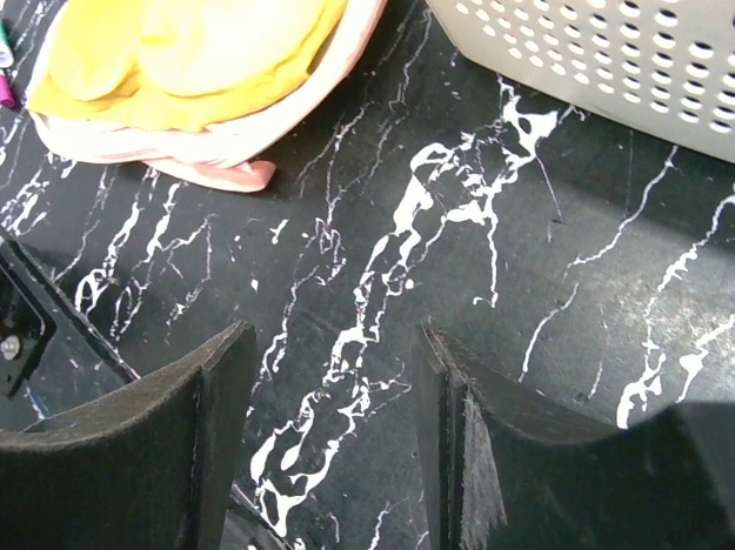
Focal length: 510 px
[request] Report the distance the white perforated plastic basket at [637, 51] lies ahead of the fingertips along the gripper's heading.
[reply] 7.1cm.
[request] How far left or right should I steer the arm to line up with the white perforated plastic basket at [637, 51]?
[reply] Right 9.7cm.
